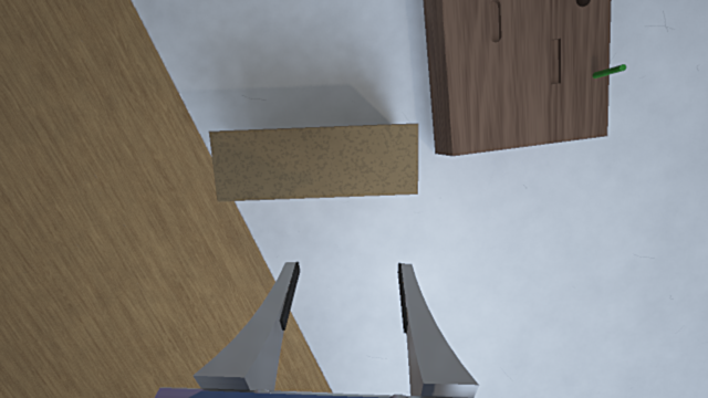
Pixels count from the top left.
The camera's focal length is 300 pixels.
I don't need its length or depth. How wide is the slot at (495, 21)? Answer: about 0.9 centimeters
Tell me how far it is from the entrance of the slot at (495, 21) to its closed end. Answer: about 0.4 centimeters
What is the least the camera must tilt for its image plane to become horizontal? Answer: about 11°
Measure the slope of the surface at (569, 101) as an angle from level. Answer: about 0°
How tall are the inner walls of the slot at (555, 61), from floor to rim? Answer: about 0.3 centimeters
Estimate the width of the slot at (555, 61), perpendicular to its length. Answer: about 0.8 centimeters
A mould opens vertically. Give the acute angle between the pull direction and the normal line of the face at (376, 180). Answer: about 0°
